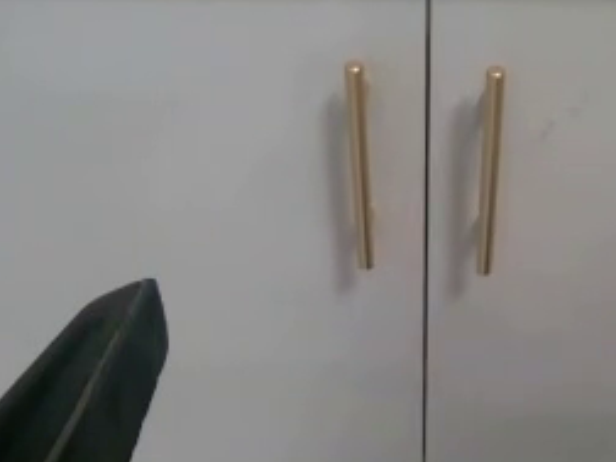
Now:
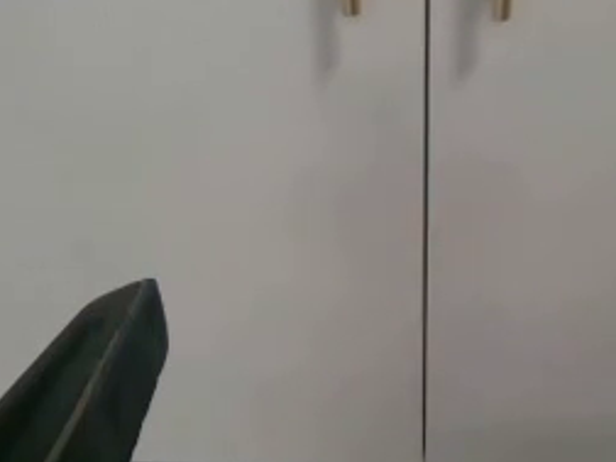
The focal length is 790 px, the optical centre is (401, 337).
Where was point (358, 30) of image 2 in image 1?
[371, 274]
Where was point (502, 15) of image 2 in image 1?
[485, 269]
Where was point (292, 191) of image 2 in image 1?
[314, 368]
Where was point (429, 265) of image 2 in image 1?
[428, 420]
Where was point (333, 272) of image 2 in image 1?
[348, 424]
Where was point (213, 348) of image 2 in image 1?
out of view
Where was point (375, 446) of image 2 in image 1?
out of view
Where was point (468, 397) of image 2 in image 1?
out of view
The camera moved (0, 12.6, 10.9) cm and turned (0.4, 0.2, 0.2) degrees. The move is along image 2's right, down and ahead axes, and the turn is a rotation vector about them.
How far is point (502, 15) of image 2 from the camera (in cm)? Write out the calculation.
Match in image 1: (485, 269)
Lens distortion: small
Corrected for the turn = (485, 269) rotated by (-0.4, -0.2, -0.2) degrees = (482, 274)
Parallax in y = 274 - 15 = 259 px
Pixels from centre = 274 - 337 = -63 px
Depth = (focal length * move down - pixels from centre * move ahead) / parallax = (790 * 12.6 - (-63) * 10.9) / 259 = (9954 - (-686.7)) / 259 = 10640.7 / 259 = 41.1 cm
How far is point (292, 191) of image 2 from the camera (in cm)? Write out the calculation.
Match in image 1: (314, 368)
Lens distortion: small
Corrected for the turn = (314, 368) rotated by (-0.4, -0.2, -0.2) degrees = (311, 374)
Parallax in y = 374 - 191 = 183 px
Pixels from centre = 374 - 337 = 37 px
Depth = (focal length * move down - pixels from centre * move ahead) / parallax = (790 * 12.6 - 37 * 10.9) / 183 = (9954 - 403.3) / 183 = 9550.7 / 183 = 52.2 cm
